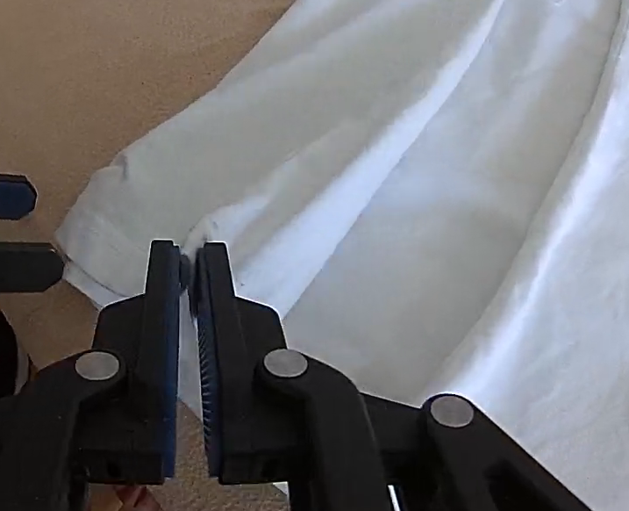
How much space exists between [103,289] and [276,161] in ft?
0.26

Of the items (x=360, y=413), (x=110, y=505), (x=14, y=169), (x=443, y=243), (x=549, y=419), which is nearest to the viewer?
(x=360, y=413)

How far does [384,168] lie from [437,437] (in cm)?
13.3

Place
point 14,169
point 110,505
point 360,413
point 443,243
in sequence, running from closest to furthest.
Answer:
1. point 360,413
2. point 443,243
3. point 14,169
4. point 110,505

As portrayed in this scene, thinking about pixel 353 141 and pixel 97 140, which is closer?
pixel 353 141

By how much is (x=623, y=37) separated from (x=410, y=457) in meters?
0.24

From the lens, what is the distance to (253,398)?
84 millimetres

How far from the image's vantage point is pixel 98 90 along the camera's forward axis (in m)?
0.24

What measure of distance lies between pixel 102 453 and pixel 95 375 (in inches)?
0.52

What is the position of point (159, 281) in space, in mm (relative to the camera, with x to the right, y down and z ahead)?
(-31, 6, 106)

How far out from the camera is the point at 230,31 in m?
0.25

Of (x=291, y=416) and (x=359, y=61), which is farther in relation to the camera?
(x=359, y=61)

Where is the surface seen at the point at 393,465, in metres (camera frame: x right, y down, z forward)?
(0.014, 0.033, 0.081)

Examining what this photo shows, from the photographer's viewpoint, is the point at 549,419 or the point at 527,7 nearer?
the point at 549,419

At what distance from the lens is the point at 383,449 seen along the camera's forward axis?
0.260 ft

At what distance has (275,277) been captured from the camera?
0.574 ft

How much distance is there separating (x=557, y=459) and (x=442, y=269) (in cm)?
7.9

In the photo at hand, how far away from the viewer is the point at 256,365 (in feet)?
0.29

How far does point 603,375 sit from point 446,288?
2.63 inches

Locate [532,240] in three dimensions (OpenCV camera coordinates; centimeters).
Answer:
(8.0, -0.2, 18.7)

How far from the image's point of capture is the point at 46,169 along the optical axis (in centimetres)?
22.0

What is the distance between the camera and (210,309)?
10.2 cm

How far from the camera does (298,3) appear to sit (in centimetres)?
23.8
